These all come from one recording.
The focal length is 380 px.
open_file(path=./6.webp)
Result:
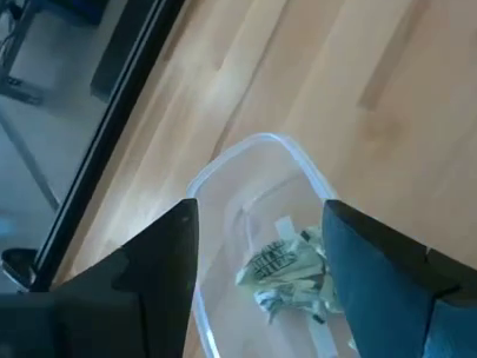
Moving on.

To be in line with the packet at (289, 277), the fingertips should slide 24 mm to the right.
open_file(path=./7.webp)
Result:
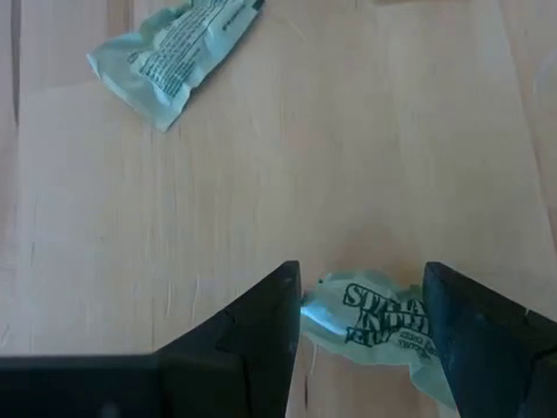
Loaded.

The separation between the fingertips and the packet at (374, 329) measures 14 mm.
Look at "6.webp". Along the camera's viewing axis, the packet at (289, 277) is 214 mm out.
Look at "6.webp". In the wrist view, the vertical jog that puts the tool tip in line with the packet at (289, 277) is 85 mm down.
